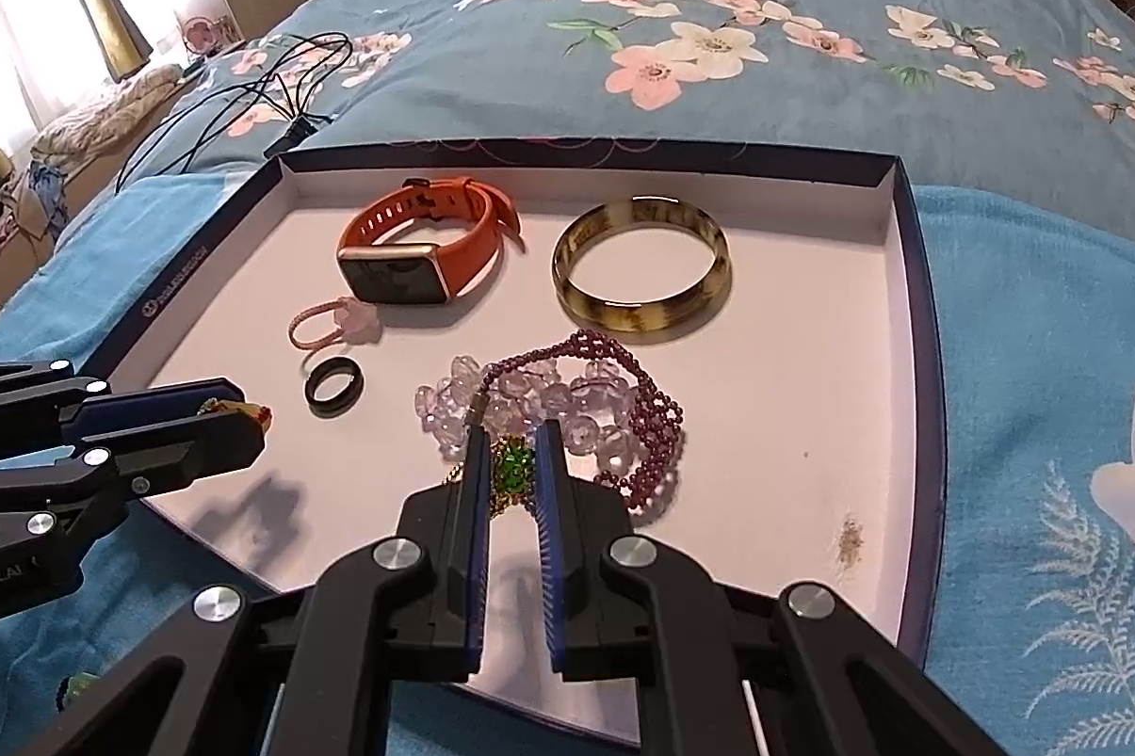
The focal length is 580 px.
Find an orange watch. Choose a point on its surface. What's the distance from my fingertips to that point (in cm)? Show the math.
Where the fingertips would meet: pixel (512, 461), depth: about 12.9 cm
Orange watch: pixel (408, 272), depth: about 20.4 cm
Forward = object depth - fingertip depth = 20.4 - 12.9 = 7.5 cm
Right of the fingertips: about -3.7 cm
Down from the fingertips: about -4.7 cm
Distance = sqrt(forward^2 + right^2 + down^2) = sqrt(7.5^2 + (-3.7)^2 + (-4.7)^2) = 9.6 cm
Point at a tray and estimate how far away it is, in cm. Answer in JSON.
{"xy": [811, 467], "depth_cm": 13.3}
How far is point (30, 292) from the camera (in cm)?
35.9
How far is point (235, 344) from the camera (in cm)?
23.4
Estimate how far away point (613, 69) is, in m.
0.430
